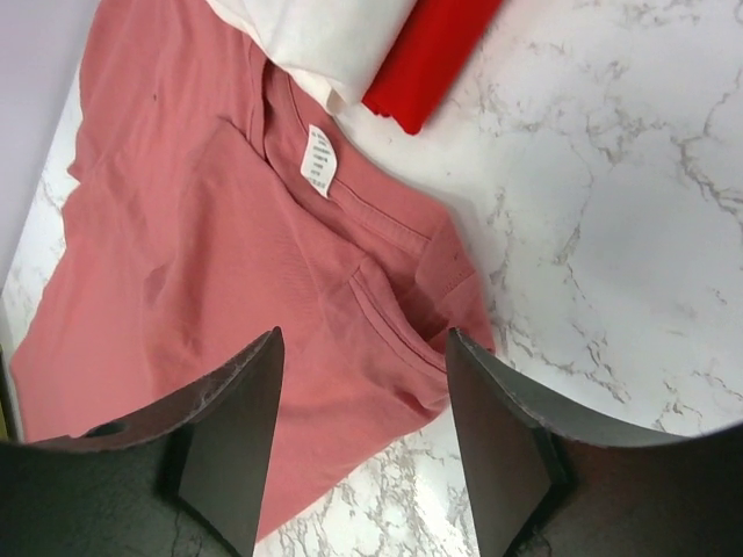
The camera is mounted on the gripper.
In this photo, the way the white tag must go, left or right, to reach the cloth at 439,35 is right.
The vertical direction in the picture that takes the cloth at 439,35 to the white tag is down.
